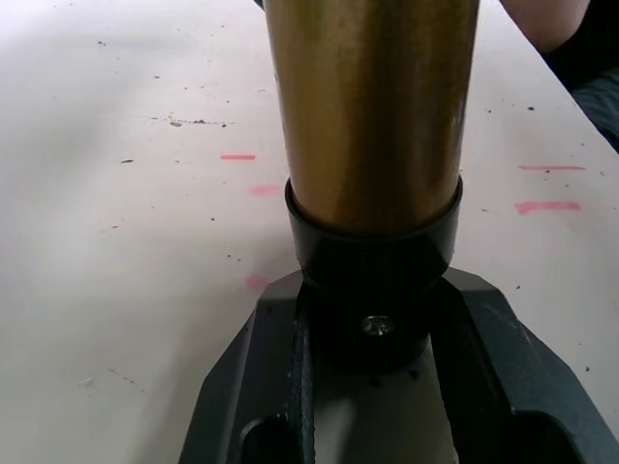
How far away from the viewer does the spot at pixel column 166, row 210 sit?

130 millimeters

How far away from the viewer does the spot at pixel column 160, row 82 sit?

184 millimeters

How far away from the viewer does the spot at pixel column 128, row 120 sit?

165 millimeters

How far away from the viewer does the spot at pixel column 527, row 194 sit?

137 millimeters

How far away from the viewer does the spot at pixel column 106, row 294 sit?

109 millimeters

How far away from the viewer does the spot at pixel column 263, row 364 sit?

64 millimeters

